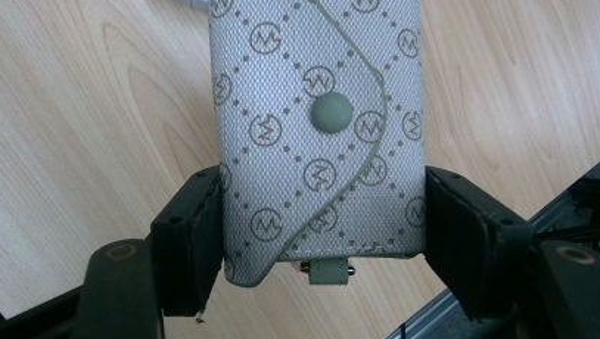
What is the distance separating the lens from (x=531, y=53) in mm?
291

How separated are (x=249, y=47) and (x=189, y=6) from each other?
0.152 m

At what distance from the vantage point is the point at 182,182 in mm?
206

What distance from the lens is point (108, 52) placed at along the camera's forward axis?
188mm

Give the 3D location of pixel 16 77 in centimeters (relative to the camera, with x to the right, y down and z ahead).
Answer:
(-15.9, -5.2, 17.5)

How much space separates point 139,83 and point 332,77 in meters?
0.159

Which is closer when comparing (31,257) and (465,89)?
(31,257)

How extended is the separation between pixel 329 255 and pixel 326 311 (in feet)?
0.591

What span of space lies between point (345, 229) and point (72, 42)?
19.6cm

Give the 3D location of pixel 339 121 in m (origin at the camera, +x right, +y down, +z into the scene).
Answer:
(0.010, -0.012, 0.080)

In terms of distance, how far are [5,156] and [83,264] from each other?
0.075 m

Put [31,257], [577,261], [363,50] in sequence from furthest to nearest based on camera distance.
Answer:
1. [31,257]
2. [363,50]
3. [577,261]

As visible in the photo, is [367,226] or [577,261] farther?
[367,226]

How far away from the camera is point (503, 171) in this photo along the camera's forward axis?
289 millimetres

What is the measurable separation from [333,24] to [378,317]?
24.1 cm

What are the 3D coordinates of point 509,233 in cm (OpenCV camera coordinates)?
(4.3, 1.3, 6.6)

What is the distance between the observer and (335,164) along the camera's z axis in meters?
0.083

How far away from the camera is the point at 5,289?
18.0 cm

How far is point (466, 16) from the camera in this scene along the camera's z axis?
26.6cm

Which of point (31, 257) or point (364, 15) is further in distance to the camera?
point (31, 257)

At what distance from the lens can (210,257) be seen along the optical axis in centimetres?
7.9

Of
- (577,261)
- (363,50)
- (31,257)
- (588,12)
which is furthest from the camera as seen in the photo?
(588,12)

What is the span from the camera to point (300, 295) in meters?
0.235
